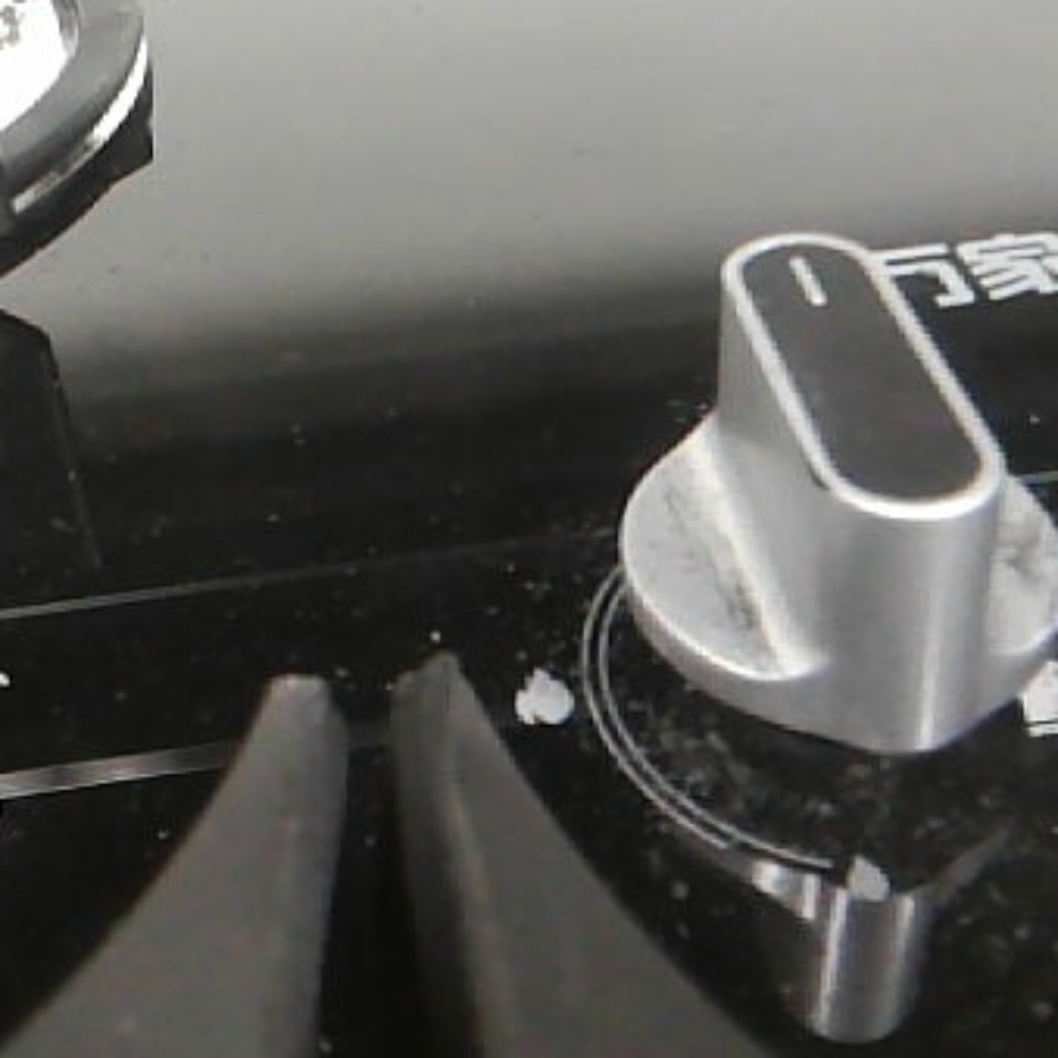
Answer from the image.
distance from camera to the silver knob (centimetres): 13
width of the silver knob in scene (centimetres): 4
